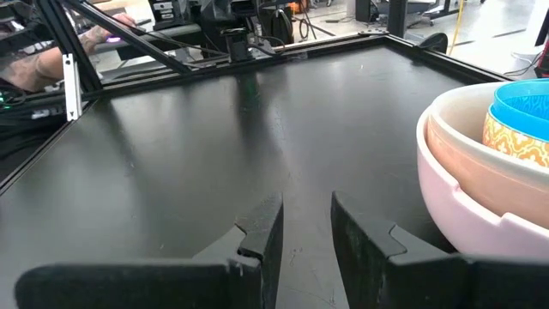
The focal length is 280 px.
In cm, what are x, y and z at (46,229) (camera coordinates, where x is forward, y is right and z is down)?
(29.2, -24.2, 7.8)

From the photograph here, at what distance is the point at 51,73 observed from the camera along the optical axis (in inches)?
25.02

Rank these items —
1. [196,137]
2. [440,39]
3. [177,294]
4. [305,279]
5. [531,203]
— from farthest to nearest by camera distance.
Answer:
1. [440,39]
2. [196,137]
3. [305,279]
4. [531,203]
5. [177,294]

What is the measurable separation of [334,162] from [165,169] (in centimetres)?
21.3

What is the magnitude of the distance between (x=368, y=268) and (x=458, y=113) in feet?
0.673

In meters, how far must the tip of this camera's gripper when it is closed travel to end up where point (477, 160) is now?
0.102

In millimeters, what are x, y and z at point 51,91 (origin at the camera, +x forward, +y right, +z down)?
(631, -512, -148)

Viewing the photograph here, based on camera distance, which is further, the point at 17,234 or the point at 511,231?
the point at 17,234

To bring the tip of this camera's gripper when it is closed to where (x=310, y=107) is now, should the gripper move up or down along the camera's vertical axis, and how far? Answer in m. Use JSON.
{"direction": "up", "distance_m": 0.098}

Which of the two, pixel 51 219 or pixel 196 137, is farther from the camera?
pixel 196 137

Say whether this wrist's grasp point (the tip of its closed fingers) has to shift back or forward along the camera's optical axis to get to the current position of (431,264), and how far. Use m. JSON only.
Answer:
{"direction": "back", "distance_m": 0.065}

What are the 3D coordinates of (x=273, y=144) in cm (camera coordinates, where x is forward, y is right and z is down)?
(37.7, -0.2, -1.5)

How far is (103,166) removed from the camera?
0.394 m

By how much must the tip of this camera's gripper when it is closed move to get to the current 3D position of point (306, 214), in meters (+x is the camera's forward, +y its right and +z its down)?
(0.151, 0.019, 0.036)

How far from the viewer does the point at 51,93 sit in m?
0.624

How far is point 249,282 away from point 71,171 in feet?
1.464

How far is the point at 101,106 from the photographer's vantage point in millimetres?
601

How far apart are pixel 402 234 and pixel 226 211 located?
0.228 m

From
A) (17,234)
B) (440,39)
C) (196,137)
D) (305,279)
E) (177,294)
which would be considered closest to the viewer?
(177,294)

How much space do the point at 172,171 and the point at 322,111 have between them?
0.243 meters

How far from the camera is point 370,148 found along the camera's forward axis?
34.0cm

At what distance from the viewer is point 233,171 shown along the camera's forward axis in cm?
33.6

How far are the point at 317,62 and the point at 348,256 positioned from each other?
2.120 feet

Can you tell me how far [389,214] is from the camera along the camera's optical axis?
0.811 feet

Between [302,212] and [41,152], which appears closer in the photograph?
[302,212]

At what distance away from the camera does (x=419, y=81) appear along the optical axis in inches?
19.57

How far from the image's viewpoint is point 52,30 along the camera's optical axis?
549 mm
